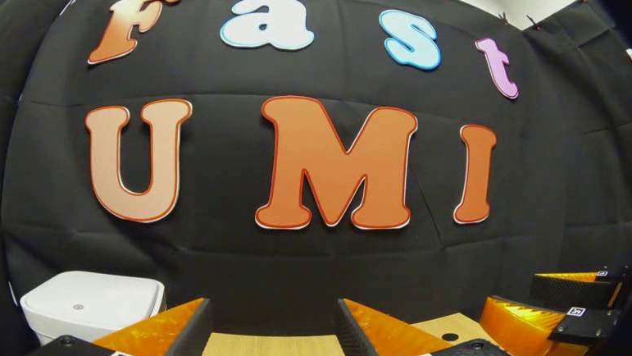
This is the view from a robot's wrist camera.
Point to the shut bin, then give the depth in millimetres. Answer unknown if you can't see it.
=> (90, 303), 231 millimetres
